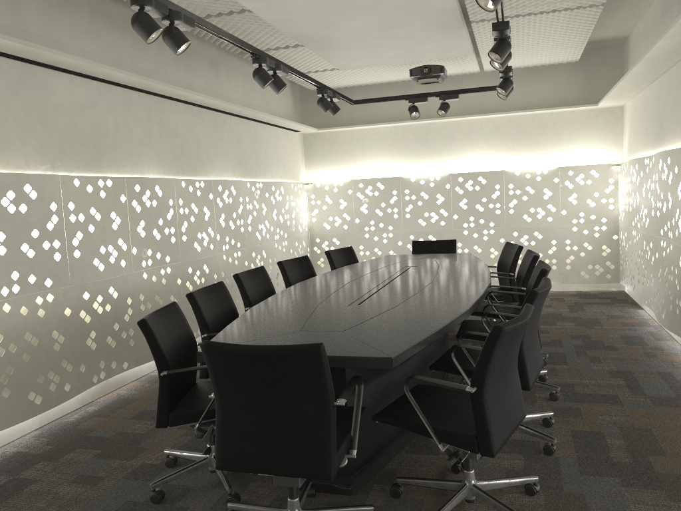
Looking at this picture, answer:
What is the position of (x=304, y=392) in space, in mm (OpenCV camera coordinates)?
(-113, 427, 1844)

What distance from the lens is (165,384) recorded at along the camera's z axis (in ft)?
7.68

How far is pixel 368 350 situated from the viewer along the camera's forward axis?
206 centimetres

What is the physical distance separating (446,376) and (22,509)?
2.31 m

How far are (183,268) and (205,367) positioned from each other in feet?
8.12

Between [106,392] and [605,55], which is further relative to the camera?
[605,55]

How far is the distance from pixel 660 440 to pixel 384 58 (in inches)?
115

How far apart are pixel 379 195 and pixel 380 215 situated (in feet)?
0.95

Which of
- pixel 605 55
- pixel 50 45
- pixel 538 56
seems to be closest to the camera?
pixel 50 45

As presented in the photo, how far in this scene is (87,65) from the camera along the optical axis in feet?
11.1

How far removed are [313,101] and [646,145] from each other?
151 inches

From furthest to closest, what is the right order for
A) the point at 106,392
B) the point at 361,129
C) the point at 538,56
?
the point at 361,129 → the point at 538,56 → the point at 106,392

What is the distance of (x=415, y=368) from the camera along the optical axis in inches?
116

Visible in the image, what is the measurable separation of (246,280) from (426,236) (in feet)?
11.9

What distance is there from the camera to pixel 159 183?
433 cm

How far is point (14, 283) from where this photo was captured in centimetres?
311

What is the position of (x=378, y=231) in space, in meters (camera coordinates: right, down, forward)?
(0.47, -0.29, 7.21)

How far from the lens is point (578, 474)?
2446 millimetres

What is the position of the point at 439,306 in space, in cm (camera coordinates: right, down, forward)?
(47, 24, 279)

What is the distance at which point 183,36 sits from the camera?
2663 mm

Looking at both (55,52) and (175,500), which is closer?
(175,500)

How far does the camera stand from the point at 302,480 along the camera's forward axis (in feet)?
6.65

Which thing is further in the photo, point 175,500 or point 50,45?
point 50,45
